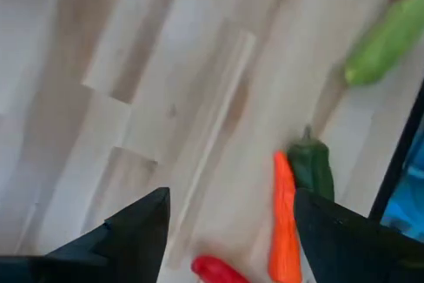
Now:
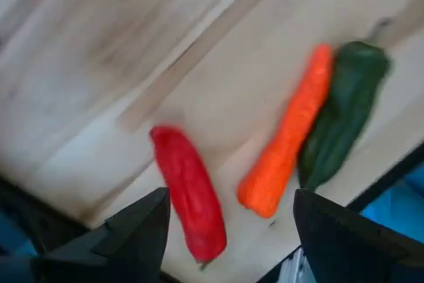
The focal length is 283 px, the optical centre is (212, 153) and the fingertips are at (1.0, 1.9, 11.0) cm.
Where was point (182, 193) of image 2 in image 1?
out of view
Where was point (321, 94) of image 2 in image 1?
[291, 186]
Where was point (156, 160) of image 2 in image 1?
[203, 282]
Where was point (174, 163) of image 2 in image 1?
[216, 279]
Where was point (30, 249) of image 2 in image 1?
out of view
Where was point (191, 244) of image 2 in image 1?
out of view
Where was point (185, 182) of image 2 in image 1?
out of view
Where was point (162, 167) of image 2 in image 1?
out of view
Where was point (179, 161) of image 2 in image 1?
[218, 276]
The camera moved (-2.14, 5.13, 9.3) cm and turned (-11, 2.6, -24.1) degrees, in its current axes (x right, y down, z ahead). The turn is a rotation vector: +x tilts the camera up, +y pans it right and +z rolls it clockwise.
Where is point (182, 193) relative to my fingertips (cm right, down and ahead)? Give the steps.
Match in image 1: out of view, so can't triangulate
Estimated depth ≈ 21.1 cm
Right of the camera = (x - centre x) · depth / focal length = (182 - 212) · 21.1 / 283 = -2.2 cm
Down from the camera = (y - centre y) · depth / focal length = (193 - 153) · 21.1 / 283 = 3.0 cm
From the fingertips = (right, down, depth) - fingertips = (-2.2, 3.0, 21.1) - (1.0, 1.9, 11.0) = (-3.2, 1.1, 10.1) cm
Would closing now pinch that exact spot? no
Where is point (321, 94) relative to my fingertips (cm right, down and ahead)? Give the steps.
Match in image 1: (291, 186)
Lens distortion: small
Without the rotation = (291, 186) rotated by (11, -2.6, 24.1) degrees = (268, 159)
Shift in y = 159 - 94 = 65 px
Pixels from centre = 159 - 153 = 6 px
Depth = (focal length · move down - pixels from centre · move ahead) / shift = (283 · 5.13 - 6 · 9.3) / 65 = (1451.79 - 55.8) / 65 = 1395.99 / 65 = 21.5 cm
Right of the camera = (x - centre x) · depth / focal length = (321 - 212) · 21.5 / 283 = 8.3 cm
Down from the camera = (y - centre y) · depth / focal length = (94 - 153) · 21.5 / 283 = -4.5 cm
From the fingertips = (right, down, depth) - fingertips = (8.3, -4.5, 21.5) - (1.0, 1.9, 11.0) = (7.3, -6.4, 10.5) cm
Would closing now pinch that exact spot? no
